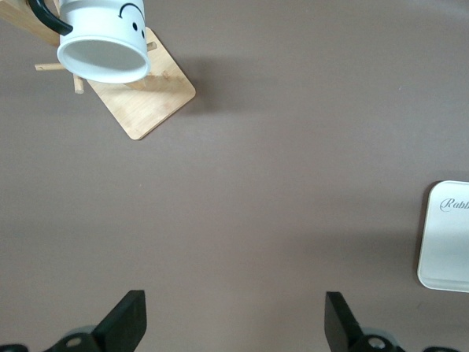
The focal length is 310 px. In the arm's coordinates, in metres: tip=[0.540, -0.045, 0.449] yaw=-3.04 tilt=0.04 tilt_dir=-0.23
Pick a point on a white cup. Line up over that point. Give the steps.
White cup: pixel (102, 47)
Spot straight below the gripper: (257, 206)
Error right in the image ~ -0.153 m
Error up in the image ~ 0.206 m
Image right, in the arm's axes = (cos(yaw), sin(yaw)) = (cos(-3.04), sin(-3.04)) = (-0.995, -0.101)
Image up, in the arm's axes = (-sin(yaw), cos(yaw)) = (0.101, -0.995)
Move = error right * image right + error up * image up = -0.153 * (-0.995, -0.101) + 0.206 * (0.101, -0.995) = (0.173, -0.190) m
Goal = tip + move = (0.540, -0.045) + (0.173, -0.190) = (0.713, -0.235) m
Length of the move = sqrt(0.173**2 + (-0.190)**2) = 0.257 m
Lined up already (within 0.02 m)? 0.257 >= 0.02, so no
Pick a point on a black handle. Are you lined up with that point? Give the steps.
Black handle: pixel (44, 15)
Spot straight below the gripper: (257, 206)
Error right in the image ~ -0.180 m
Error up in the image ~ 0.216 m
Image right, in the arm's axes = (cos(yaw), sin(yaw)) = (cos(-3.04), sin(-3.04)) = (-0.995, -0.101)
Image up, in the arm's axes = (-sin(yaw), cos(yaw)) = (0.101, -0.995)
Move = error right * image right + error up * image up = -0.180 * (-0.995, -0.101) + 0.216 * (0.101, -0.995) = (0.201, -0.197) m
Goal = tip + move = (0.540, -0.045) + (0.201, -0.197) = (0.741, -0.242) m
Length of the move = sqrt(0.201**2 + (-0.197)**2) = 0.281 m
Lined up (within 0.02 m)? 0.281 >= 0.02, so no
